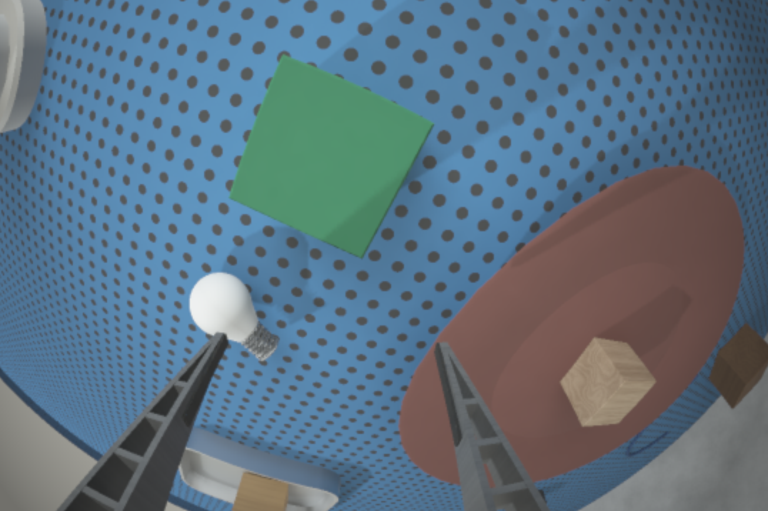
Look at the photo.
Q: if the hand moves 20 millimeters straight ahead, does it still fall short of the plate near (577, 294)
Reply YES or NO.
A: YES.
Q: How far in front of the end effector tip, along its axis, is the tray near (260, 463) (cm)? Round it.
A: 3 centimeters.
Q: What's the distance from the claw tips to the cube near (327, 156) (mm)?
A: 58 millimeters.
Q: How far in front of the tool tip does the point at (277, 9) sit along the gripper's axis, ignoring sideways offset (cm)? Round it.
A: 4 centimeters.
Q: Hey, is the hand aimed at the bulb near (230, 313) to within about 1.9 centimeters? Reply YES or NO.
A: NO.
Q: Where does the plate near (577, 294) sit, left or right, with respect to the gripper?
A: Right.
